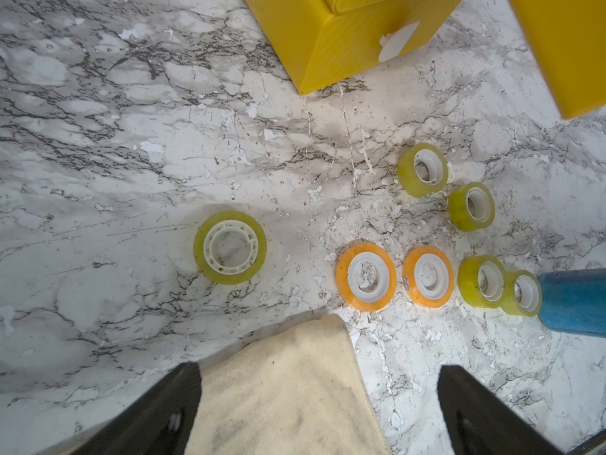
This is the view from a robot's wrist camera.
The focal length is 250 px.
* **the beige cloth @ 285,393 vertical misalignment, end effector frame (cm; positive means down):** +8.8
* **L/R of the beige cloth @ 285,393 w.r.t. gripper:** left
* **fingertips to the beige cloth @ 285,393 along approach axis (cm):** 5.0
